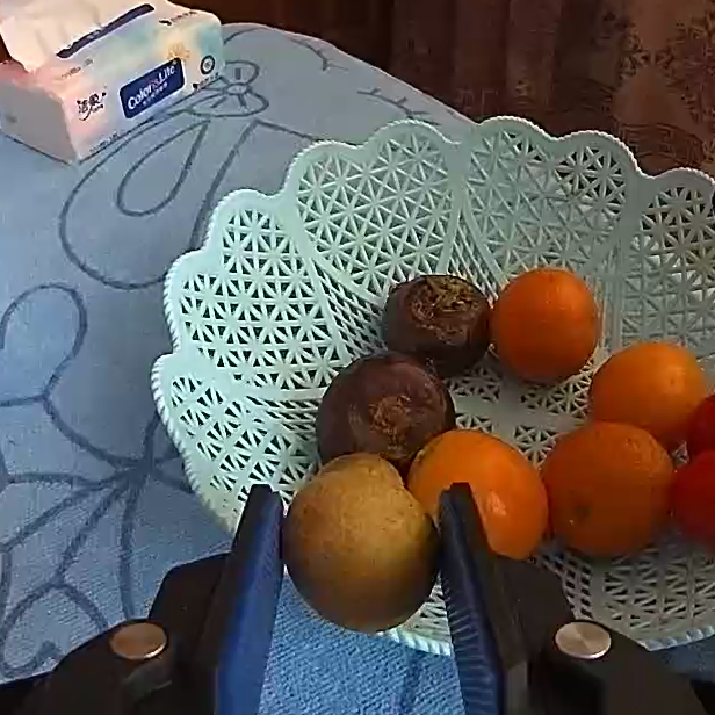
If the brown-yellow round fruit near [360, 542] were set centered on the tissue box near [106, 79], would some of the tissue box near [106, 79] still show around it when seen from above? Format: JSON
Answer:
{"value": "yes"}
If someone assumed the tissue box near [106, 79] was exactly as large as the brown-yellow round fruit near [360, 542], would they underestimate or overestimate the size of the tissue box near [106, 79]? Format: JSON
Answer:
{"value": "underestimate"}
